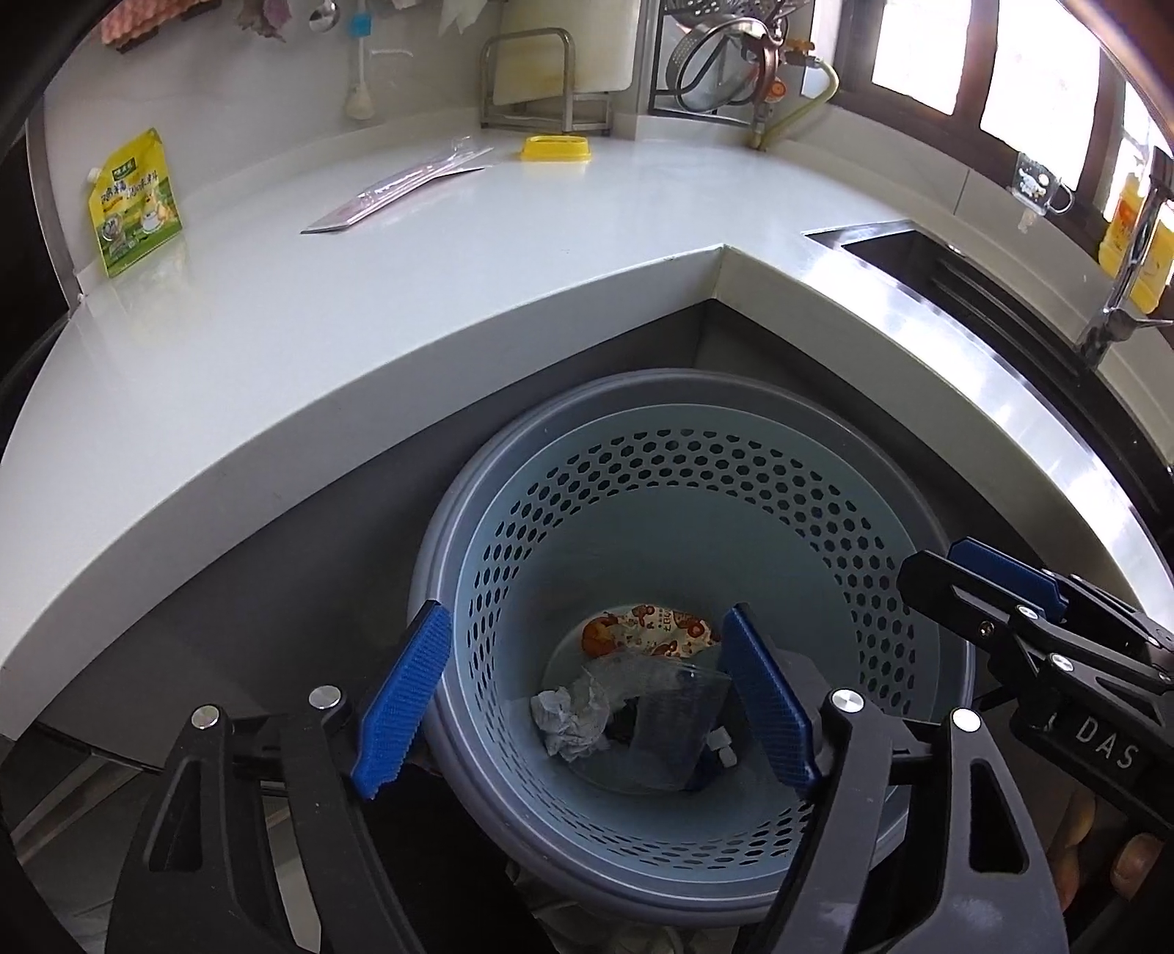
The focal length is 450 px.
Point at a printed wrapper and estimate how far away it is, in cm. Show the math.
Position in the image: (646, 632)
Edge pixels: (648, 653), (649, 604)
Apparent size = √((649 - 648)² + (653 - 604)²) = 49 px
True size ≈ 4.4 cm
Distance from the camera = focal length × true size / apparent size = 450 × 4.4 / 49 = 40.4 cm
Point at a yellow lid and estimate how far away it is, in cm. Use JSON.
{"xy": [555, 147], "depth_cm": 33.3}
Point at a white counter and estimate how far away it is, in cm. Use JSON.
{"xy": [367, 309], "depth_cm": 15.6}
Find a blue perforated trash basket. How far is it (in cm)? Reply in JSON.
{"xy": [844, 514], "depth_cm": 24.9}
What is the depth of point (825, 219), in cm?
30.9
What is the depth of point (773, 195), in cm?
33.1
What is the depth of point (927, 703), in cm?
15.8
